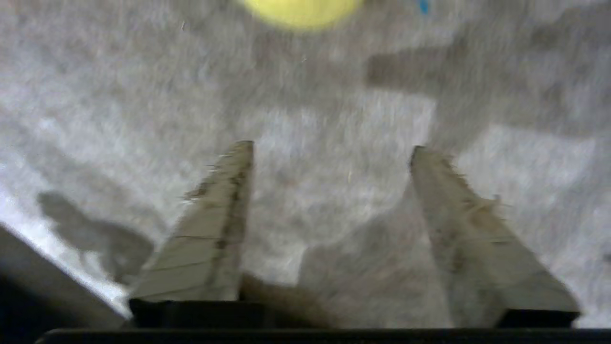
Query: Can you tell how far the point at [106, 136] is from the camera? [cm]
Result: I'd say 27.6 centimeters.
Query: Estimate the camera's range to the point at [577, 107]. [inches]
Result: 6.2 inches or so.
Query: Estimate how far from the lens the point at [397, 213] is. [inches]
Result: The depth is 9.4 inches.
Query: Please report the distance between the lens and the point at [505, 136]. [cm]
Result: Around 17.8 centimeters.
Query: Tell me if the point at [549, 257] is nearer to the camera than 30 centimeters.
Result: Yes.
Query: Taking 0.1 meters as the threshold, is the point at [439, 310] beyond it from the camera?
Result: Yes.
